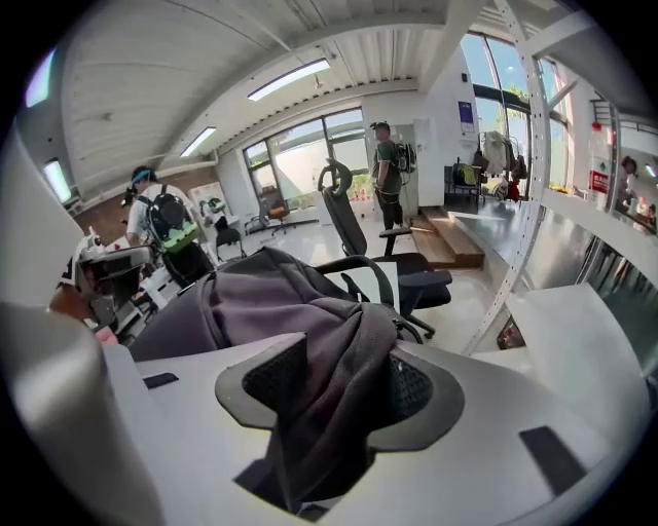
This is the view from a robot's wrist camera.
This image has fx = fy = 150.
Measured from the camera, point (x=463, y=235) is 5.6 feet away.
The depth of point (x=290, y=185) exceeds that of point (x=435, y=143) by 6.0 feet.
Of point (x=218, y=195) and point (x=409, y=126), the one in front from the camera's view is point (x=409, y=126).
